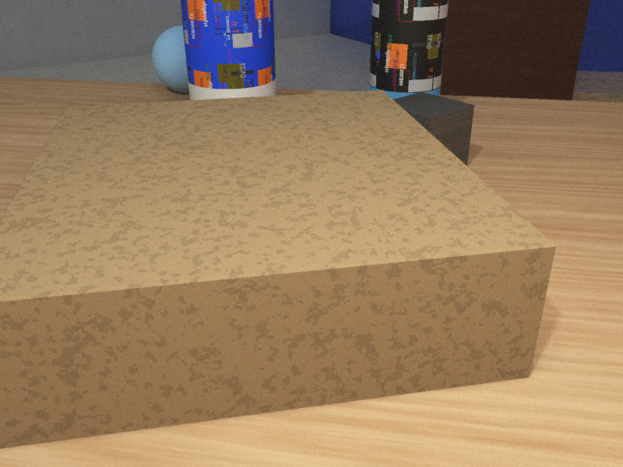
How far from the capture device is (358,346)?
23.2 centimetres

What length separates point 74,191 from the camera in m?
0.271

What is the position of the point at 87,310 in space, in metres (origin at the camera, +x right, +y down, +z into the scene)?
(-0.073, 0.025, 0.204)

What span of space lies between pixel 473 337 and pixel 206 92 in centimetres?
35.2

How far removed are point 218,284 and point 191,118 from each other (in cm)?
18.2

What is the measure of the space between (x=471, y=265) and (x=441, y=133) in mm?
218

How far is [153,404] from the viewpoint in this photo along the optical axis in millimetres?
226

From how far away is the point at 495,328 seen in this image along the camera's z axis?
24.0cm

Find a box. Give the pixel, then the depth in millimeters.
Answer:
(253,265), 214 millimeters

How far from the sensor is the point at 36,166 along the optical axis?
29.8 cm

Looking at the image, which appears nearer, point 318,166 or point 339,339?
point 339,339

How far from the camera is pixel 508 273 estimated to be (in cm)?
22.9

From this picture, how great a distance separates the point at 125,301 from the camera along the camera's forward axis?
205 mm

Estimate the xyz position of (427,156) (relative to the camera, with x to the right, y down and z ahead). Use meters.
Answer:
(0.058, -0.038, 0.308)

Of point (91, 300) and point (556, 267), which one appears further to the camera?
point (556, 267)

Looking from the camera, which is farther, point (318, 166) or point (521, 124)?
point (521, 124)

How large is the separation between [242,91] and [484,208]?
309 millimetres

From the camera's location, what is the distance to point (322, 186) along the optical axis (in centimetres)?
27.5
